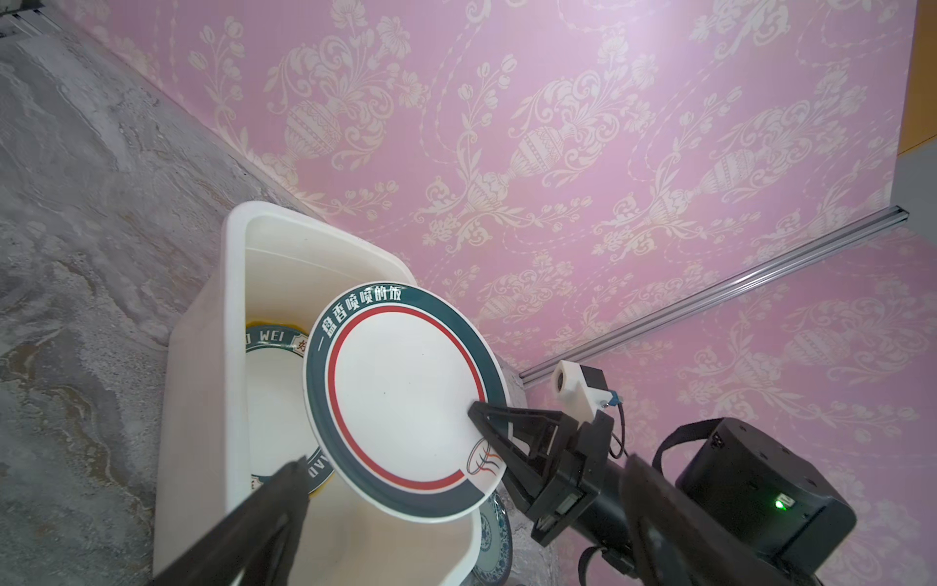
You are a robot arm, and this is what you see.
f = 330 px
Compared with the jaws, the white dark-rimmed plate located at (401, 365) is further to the left in the image.
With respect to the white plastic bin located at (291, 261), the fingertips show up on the right side of the frame.
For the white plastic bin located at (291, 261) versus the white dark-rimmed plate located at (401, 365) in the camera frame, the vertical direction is up.
